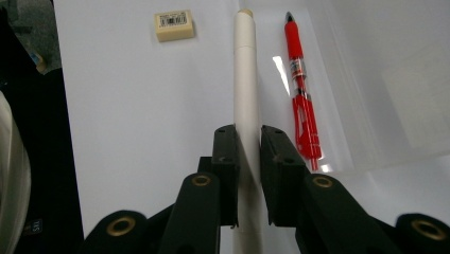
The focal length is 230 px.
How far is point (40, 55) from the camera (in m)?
1.045
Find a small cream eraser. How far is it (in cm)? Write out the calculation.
Location: (174, 25)
Endpoints: (155, 28), (192, 23)
Span in the image = √((192 − 155)² + (28 − 23)²) = 37 px
Actual span ≈ 3.2 cm
Distance = focal length × actual span / span in the image = 230 × 3.2 / 37 = 19.9 cm
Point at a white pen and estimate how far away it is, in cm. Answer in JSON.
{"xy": [245, 79], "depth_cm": 9.7}
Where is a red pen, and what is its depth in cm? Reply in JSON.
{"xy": [300, 90], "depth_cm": 17.9}
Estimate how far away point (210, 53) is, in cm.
20.4
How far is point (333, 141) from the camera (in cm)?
17.5
